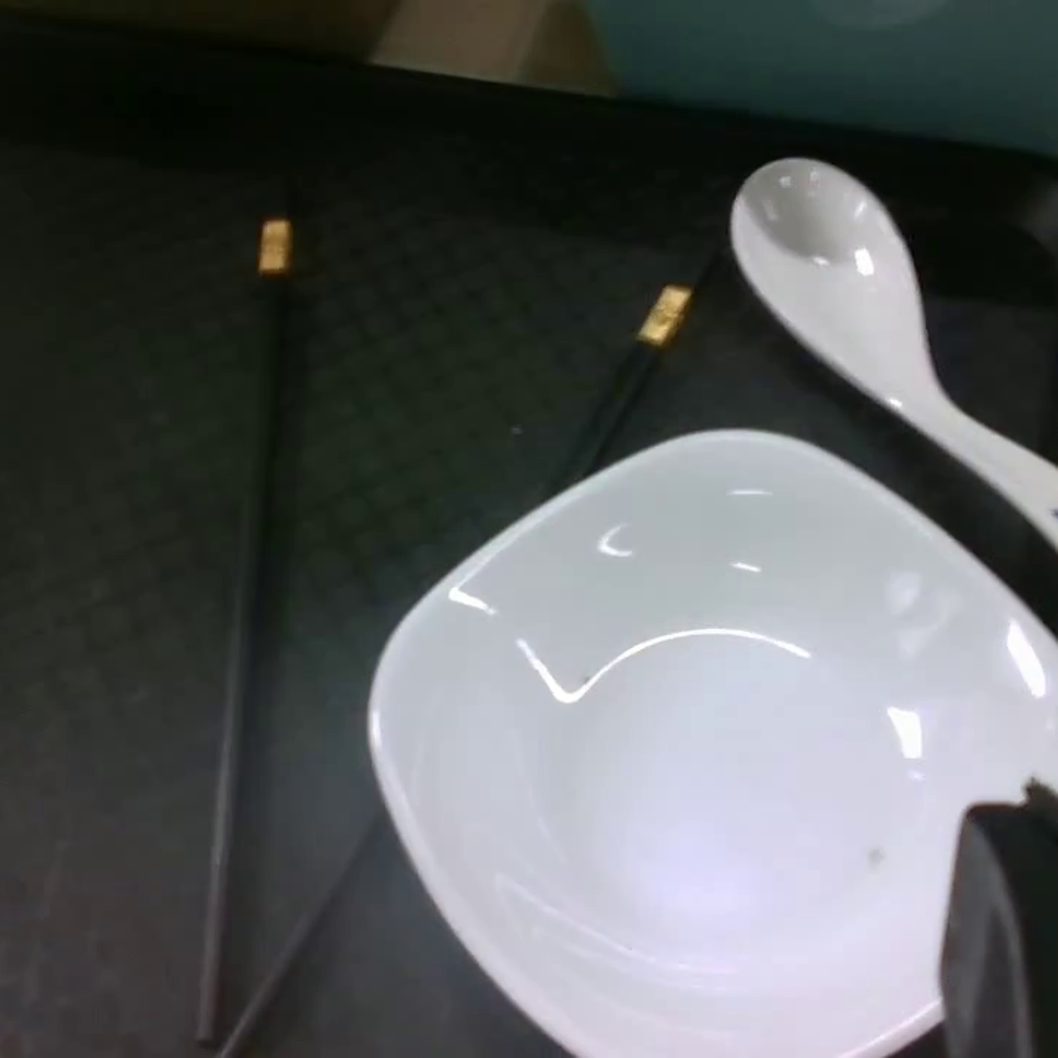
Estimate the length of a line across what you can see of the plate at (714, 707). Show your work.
True size ~ 12.4 cm
Edges: (505, 992), (945, 534)
Apparent size = sqrt((945 - 505)**2 + (992 - 534)**2) = 635 px
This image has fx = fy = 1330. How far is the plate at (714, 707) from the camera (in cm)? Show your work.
Distance = focal length * true size / apparent size = 1330 * 12.4 / 635 = 26.0 cm
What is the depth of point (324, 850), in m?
0.278
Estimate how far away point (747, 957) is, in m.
0.250
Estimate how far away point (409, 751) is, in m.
0.253
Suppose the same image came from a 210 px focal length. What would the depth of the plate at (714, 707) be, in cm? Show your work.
Distance = focal length * true size / apparent size = 210 * 12.4 / 635 = 4.1 cm
